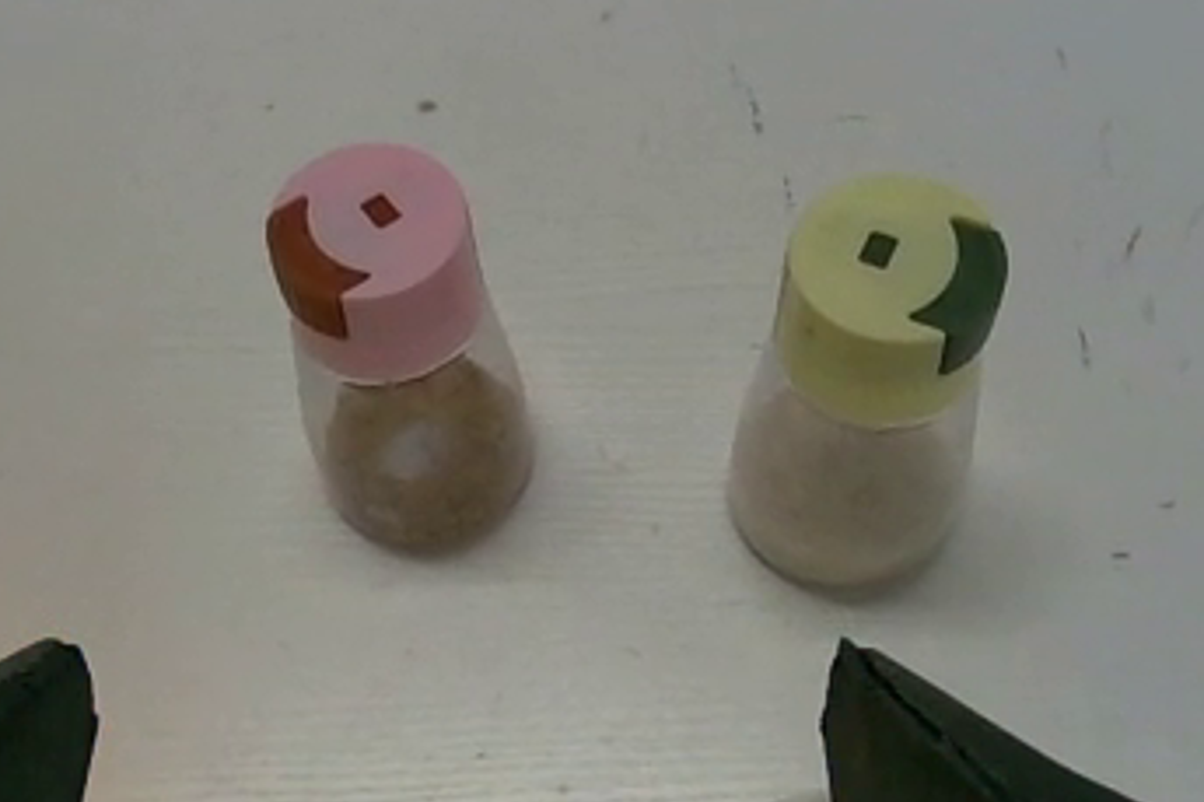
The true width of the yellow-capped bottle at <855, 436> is 4.9 centimetres.
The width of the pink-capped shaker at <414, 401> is 5.1 centimetres.
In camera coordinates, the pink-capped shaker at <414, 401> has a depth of 33.9 centimetres.
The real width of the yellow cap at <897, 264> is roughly 4.4 centimetres.
